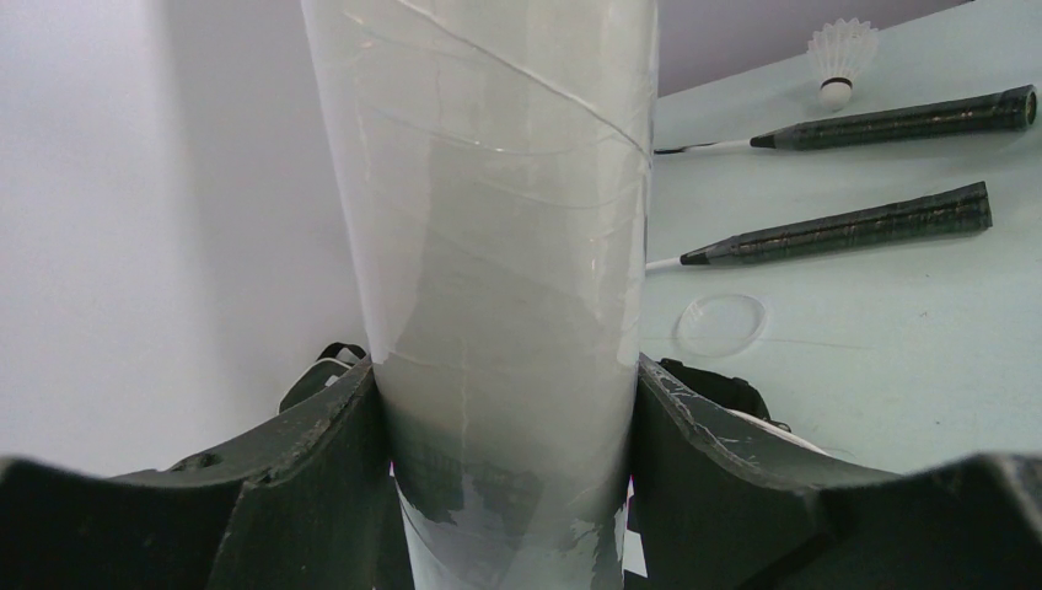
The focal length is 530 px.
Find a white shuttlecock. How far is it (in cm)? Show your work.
Pixel: (844, 43)
Edges: (808, 42), (860, 72)
Size in the image = sqrt((860 - 808)^2 + (72 - 42)^2) = 60 px
Actual size: about 5.6 cm
Depth = focal length * actual size / size in the image = 530 * 5.6 / 60 = 49.5 cm
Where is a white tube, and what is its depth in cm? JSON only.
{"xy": [487, 92], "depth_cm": 7.5}
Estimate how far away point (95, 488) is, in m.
0.042
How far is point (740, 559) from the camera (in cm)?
7.1
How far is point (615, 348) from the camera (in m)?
0.102
